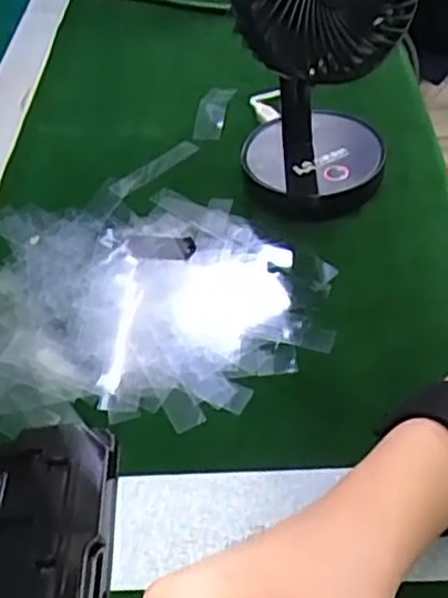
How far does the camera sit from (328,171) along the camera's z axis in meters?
0.44

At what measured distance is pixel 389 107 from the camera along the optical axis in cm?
49.7

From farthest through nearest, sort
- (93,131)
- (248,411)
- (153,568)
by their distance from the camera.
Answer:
(93,131), (248,411), (153,568)

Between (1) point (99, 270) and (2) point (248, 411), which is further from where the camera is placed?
(1) point (99, 270)

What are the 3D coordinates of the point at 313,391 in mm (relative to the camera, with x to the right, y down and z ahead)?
(46, 47, 363)

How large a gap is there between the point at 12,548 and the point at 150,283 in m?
0.16

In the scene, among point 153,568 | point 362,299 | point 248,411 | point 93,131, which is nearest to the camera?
point 153,568

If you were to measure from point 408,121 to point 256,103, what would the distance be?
0.369 feet

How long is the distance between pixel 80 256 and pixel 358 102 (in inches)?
8.33

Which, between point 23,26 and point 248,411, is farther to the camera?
point 23,26

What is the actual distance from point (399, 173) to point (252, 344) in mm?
180

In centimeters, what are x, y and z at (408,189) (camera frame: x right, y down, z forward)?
(12.3, -7.3, 46.7)

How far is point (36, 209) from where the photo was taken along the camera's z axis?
47.6 centimetres

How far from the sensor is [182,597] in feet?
0.69

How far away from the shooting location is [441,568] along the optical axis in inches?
11.35

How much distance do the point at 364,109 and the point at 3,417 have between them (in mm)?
301

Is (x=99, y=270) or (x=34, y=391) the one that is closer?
(x=34, y=391)

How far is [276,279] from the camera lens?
40.8cm

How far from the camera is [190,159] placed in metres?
0.50

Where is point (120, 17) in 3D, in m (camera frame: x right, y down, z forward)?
(-0.099, -0.271, 0.689)

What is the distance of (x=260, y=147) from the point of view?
1.533 feet

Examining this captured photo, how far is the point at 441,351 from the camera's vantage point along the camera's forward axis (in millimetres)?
373

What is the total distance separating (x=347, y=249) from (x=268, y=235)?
5.3 centimetres
